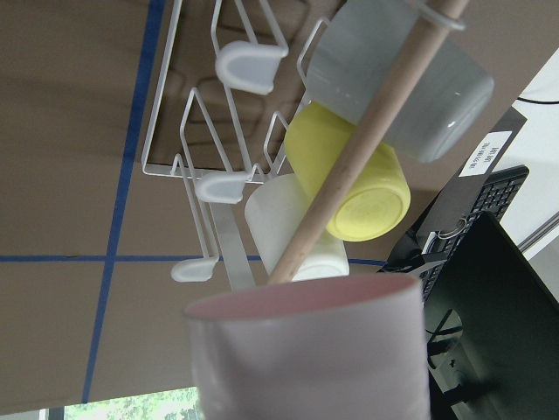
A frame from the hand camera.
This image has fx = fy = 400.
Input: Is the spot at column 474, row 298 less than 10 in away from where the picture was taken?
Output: no
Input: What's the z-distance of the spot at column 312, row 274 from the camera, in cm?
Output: The camera is 28.4 cm from the spot at column 312, row 274.
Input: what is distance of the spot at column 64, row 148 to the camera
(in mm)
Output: The camera is 332 mm from the spot at column 64, row 148.
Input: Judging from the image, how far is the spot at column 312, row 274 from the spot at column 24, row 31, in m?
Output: They're about 0.251 m apart.
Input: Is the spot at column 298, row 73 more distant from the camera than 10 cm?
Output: yes
